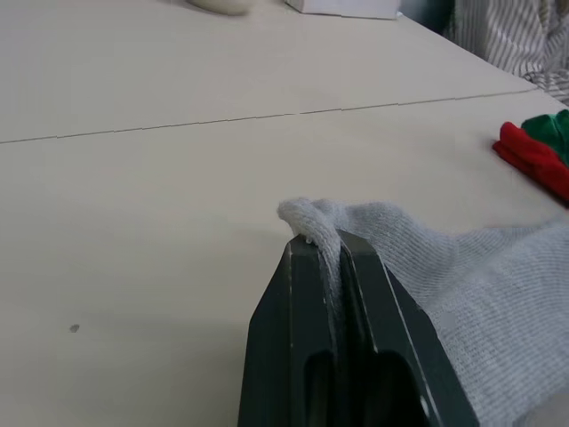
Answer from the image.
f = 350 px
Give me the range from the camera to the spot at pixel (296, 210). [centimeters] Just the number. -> 8.9
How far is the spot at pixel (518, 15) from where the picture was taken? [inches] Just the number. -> 29.4
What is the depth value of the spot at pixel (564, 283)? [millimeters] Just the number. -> 101
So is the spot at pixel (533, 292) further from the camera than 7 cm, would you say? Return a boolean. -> True
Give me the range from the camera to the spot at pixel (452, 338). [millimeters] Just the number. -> 75
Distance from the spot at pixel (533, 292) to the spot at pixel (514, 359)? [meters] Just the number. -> 0.029
